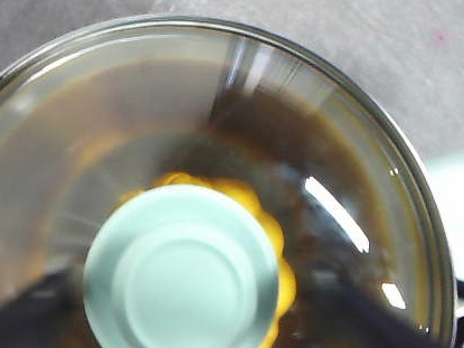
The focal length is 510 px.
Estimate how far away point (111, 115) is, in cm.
15.4
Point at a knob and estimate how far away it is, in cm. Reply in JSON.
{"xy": [181, 284], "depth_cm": 10.2}
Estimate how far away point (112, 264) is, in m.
0.106
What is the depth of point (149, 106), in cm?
15.6
